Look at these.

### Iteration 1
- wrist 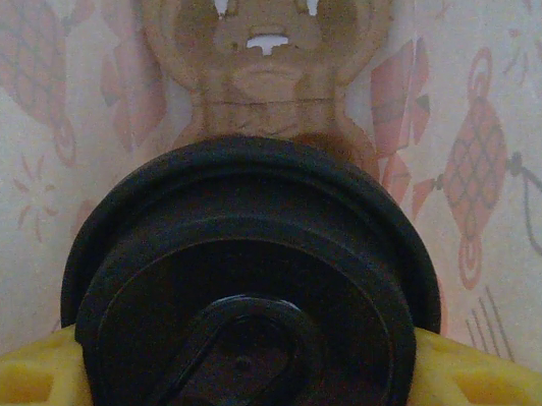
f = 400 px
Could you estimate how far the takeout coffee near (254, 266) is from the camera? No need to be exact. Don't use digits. eight centimetres
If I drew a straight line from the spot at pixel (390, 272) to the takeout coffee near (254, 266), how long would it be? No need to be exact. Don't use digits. three centimetres

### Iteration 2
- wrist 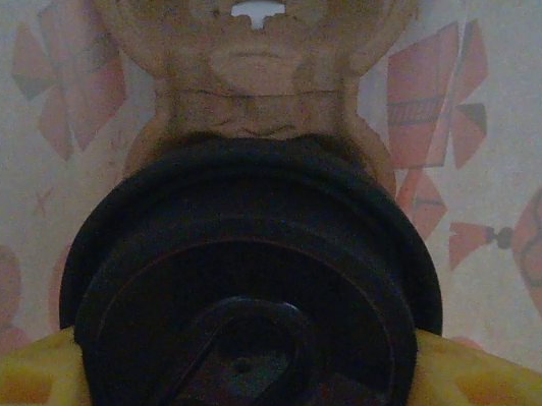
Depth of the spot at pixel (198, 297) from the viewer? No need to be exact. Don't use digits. eight centimetres
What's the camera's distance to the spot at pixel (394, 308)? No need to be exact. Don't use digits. eight centimetres

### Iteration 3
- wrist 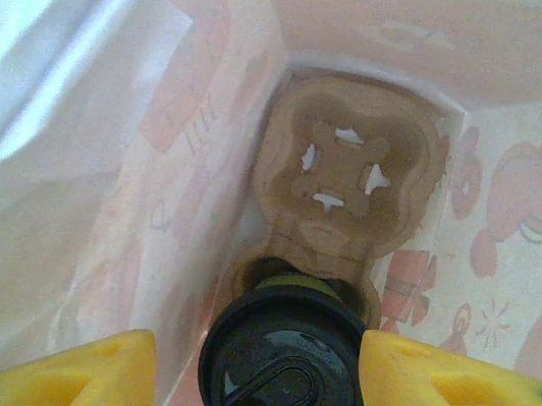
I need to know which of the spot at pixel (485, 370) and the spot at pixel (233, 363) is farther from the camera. the spot at pixel (233, 363)
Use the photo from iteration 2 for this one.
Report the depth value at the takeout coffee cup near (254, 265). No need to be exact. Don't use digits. eight centimetres
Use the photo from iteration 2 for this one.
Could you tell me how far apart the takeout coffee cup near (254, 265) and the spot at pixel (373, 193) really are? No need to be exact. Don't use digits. three centimetres
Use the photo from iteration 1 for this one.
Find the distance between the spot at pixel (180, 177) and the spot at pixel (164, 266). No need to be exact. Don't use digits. two centimetres
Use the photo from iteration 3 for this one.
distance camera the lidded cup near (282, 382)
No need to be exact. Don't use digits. nineteen centimetres
